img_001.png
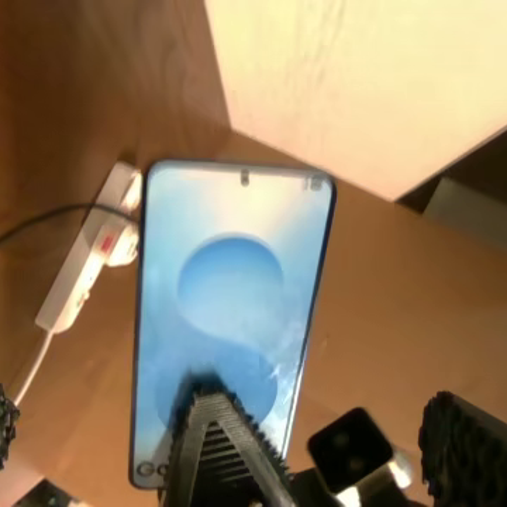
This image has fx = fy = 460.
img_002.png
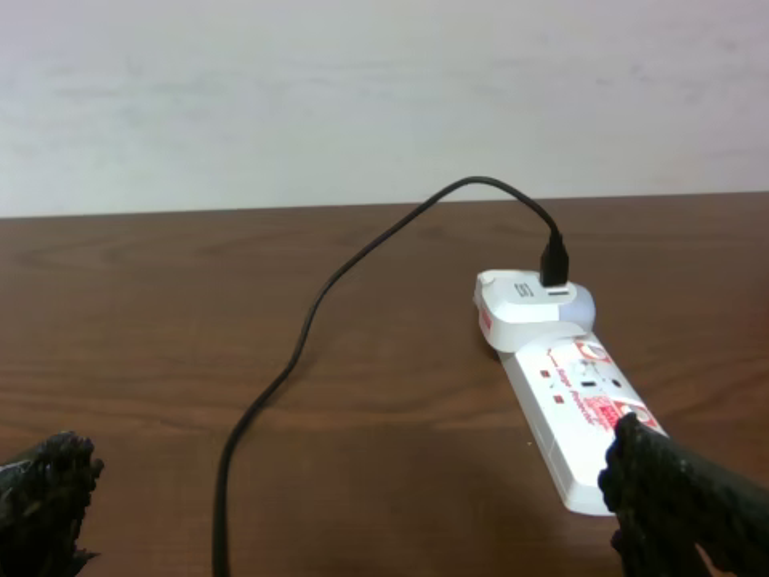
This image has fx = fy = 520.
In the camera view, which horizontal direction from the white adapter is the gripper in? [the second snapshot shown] Left.
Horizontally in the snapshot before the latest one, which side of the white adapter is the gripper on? Right.
